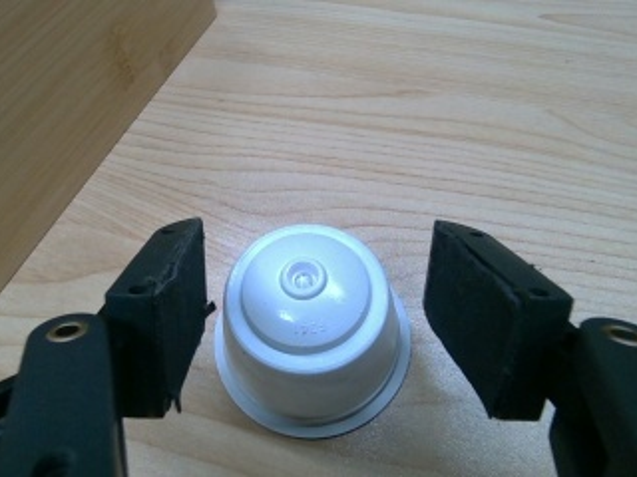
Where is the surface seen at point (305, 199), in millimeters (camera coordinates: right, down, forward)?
(-5, -13, 147)

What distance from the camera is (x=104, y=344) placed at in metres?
0.061

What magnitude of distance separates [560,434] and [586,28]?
189 millimetres

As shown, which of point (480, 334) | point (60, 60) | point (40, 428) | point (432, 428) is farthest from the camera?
point (60, 60)

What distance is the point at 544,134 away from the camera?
16.0 centimetres

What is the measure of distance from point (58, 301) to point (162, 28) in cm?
11.6

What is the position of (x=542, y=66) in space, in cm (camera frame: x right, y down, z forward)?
(8.9, -6.9, 18.0)

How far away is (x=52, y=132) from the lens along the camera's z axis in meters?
0.134

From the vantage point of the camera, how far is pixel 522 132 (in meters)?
0.160

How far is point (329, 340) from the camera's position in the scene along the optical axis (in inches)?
3.52

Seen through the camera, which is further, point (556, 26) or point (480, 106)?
point (556, 26)

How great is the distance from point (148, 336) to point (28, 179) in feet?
0.318

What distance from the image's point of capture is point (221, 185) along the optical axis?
0.497 feet

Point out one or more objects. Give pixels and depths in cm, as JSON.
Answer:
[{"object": "white capsule", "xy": [311, 328], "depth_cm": 9.0}]

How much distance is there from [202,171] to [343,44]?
90mm

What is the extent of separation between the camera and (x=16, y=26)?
113 millimetres

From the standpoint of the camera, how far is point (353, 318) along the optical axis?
3.59 inches

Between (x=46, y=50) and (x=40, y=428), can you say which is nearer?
(x=40, y=428)
